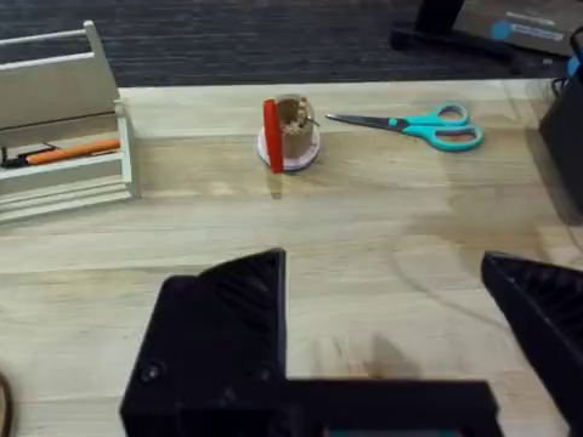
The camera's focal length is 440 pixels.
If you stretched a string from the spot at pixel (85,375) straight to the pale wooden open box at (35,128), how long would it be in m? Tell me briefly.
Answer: They're about 0.304 meters apart.
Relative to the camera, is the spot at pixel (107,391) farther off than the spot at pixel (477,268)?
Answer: No
